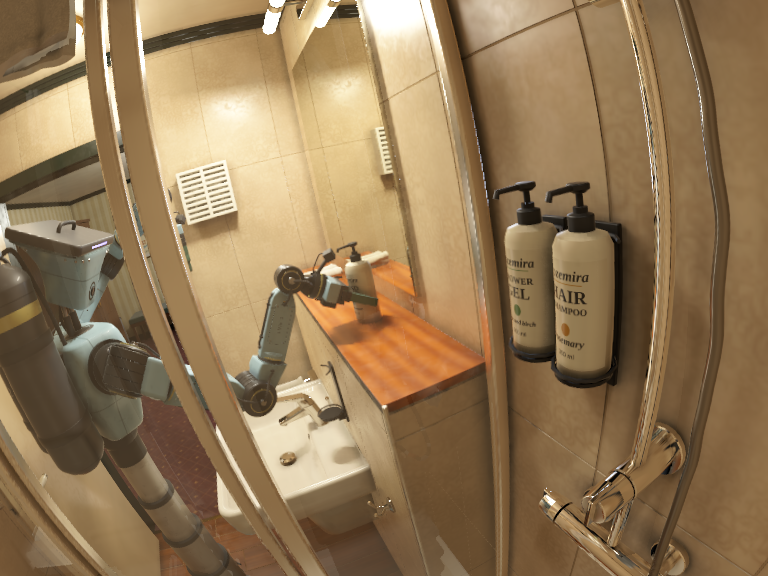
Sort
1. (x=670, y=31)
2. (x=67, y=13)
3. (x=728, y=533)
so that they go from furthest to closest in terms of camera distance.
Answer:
(x=67, y=13) > (x=728, y=533) > (x=670, y=31)

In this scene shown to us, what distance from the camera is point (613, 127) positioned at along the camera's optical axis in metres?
0.319

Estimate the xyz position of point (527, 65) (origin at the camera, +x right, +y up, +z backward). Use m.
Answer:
(0.172, 0.267, -0.391)

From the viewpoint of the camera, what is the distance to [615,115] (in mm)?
311

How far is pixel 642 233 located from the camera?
0.329 meters

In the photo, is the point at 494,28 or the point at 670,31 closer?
the point at 670,31

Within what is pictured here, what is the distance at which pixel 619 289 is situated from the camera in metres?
0.371

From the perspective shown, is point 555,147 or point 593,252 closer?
point 593,252

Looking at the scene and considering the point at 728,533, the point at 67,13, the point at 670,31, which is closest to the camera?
the point at 670,31

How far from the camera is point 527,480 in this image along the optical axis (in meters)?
0.673

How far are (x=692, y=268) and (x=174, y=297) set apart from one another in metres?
0.558

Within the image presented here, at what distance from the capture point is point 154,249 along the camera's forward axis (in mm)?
398

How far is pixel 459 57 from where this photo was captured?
0.491 m

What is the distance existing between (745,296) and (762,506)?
0.760 feet

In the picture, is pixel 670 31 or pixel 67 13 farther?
pixel 67 13

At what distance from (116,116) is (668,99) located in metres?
1.817

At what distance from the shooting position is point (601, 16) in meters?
0.272

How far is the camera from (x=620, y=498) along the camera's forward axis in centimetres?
30.0

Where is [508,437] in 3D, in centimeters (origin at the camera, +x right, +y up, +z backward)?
(24.5, -29.4, -69.8)

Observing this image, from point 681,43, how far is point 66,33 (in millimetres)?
658

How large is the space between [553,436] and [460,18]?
66.3 centimetres

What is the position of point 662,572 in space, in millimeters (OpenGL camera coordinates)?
(359, -367, -310)

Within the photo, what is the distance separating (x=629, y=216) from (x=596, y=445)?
1.083ft
